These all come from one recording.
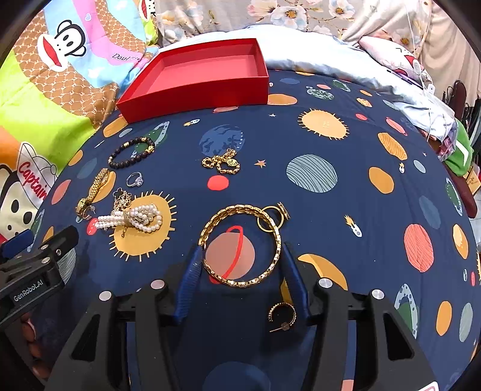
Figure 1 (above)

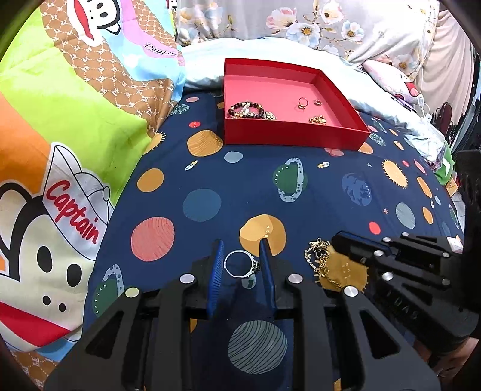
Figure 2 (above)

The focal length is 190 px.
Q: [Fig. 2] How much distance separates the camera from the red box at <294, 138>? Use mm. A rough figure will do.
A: About 253 mm
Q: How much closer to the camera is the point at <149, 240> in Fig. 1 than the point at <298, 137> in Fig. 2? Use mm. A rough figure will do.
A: 115 mm
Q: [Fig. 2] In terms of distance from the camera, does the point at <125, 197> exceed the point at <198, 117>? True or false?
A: False
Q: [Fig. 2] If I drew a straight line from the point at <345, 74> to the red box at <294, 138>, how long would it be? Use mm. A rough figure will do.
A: About 784 mm
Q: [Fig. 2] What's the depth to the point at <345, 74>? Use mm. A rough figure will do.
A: About 660 mm
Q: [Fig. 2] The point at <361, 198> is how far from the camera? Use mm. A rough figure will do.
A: About 213 mm
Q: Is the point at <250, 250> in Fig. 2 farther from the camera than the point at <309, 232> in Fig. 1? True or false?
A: True
